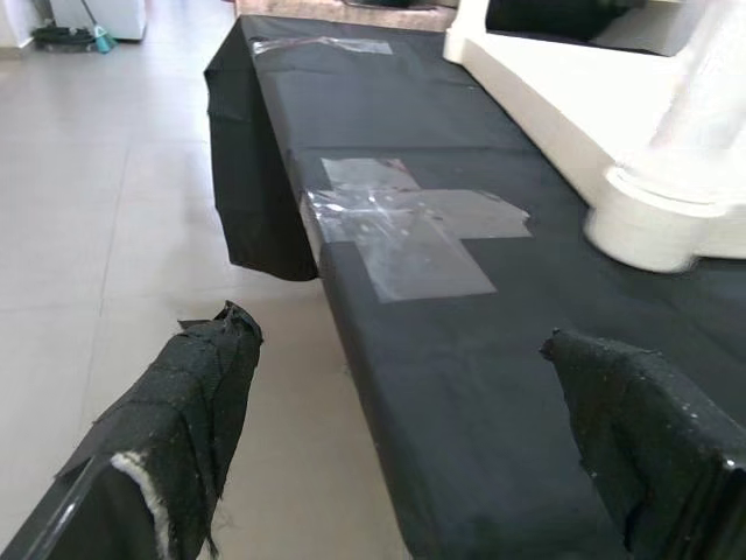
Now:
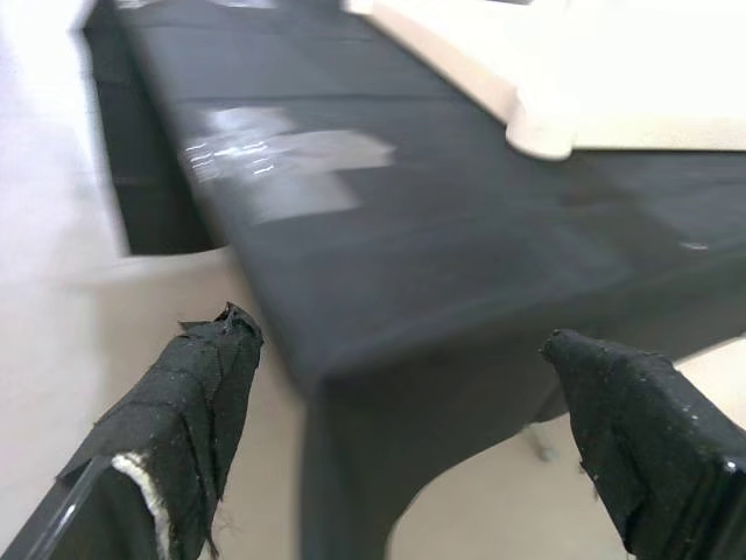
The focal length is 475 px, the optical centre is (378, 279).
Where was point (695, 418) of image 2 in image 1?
on the gripper
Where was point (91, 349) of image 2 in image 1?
hidden
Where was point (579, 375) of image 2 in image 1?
on the gripper
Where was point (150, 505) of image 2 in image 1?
on the gripper
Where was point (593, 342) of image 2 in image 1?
on the gripper
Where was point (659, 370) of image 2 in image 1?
on the gripper
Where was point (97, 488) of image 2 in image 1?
on the gripper
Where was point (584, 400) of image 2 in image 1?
on the gripper
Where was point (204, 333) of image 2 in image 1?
on the gripper
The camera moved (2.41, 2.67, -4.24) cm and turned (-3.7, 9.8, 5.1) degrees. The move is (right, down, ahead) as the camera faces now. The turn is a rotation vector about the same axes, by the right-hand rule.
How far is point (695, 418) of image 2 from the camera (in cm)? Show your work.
In image 1: it moves with the camera, so can't triangulate
Depth by eye ≈ 6.6 cm
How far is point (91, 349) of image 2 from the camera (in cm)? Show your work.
In image 1: hidden, so can't triangulate
Depth by eye ≈ 92.8 cm
